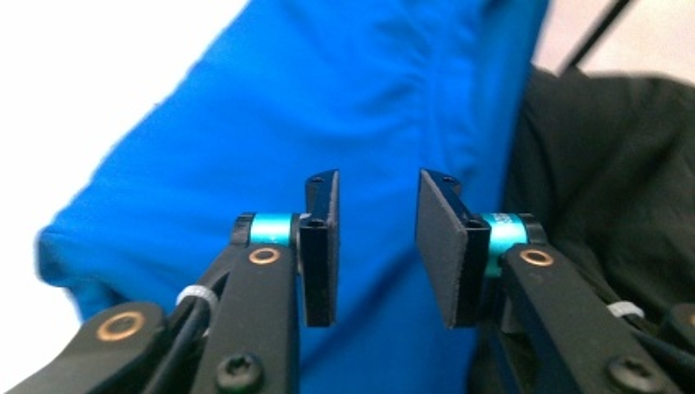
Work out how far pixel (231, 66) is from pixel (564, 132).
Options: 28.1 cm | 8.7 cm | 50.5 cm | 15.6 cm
28.1 cm

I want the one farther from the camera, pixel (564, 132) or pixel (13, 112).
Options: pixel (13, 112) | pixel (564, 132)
pixel (564, 132)

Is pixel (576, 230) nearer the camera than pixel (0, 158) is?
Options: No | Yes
No

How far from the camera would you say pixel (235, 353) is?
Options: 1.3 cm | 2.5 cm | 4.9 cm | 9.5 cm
4.9 cm

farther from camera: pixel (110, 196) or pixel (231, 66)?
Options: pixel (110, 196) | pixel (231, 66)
pixel (231, 66)

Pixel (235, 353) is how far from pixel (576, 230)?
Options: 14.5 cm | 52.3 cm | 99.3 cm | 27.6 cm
27.6 cm

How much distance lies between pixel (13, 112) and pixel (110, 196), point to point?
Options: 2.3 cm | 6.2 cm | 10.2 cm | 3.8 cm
10.2 cm

